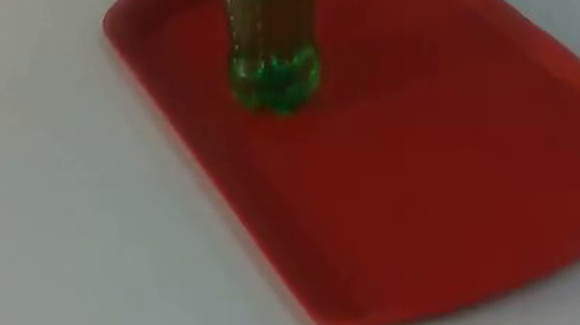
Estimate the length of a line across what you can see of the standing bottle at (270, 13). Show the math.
Real span ≈ 5.4 cm
Edges: (225, 14), (315, 13)
Span in the image = √((315 − 225)² + (14 − 13)²) = 90 px
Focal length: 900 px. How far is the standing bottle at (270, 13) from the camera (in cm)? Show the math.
Distance = focal length × real span / span in the image = 900 × 5.4 / 90 = 54.0 cm
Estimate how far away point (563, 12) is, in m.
0.650
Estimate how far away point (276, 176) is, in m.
0.556
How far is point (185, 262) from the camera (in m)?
0.519
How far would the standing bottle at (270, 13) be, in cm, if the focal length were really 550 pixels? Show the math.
Distance = focal length × real span / span in the image = 550 × 5.4 / 90 = 33.0 cm
